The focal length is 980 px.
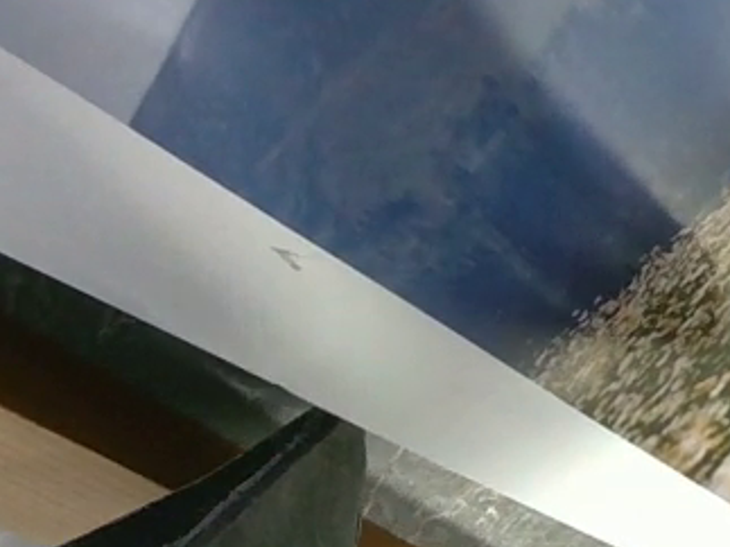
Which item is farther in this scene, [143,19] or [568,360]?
[568,360]

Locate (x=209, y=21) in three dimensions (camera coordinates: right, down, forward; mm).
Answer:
(-17, -29, 119)

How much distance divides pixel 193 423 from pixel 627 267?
0.07 metres

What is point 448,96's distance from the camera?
127 millimetres

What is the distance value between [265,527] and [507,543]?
8.6 centimetres

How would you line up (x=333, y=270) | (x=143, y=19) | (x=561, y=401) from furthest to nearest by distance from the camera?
(x=561, y=401)
(x=333, y=270)
(x=143, y=19)

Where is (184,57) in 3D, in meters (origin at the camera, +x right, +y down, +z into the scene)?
(-0.020, -0.025, 0.121)

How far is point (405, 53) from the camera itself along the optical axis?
0.12 m

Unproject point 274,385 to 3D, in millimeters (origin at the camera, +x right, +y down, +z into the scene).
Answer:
(-12, 17, 152)

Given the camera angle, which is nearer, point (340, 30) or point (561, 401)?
point (340, 30)

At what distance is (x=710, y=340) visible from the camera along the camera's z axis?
0.16 meters

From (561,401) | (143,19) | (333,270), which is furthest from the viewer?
(561,401)

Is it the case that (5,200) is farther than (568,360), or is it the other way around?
(568,360)

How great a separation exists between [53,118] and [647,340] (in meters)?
0.09

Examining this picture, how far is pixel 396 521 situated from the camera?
0.17 m

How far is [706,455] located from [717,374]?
0.81 inches

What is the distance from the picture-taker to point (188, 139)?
126 millimetres

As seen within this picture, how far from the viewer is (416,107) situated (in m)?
0.13

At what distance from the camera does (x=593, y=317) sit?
0.496ft

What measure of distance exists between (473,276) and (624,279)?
0.082ft

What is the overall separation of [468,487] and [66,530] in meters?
0.07

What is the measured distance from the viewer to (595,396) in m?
0.16

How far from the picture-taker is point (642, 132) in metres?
0.14
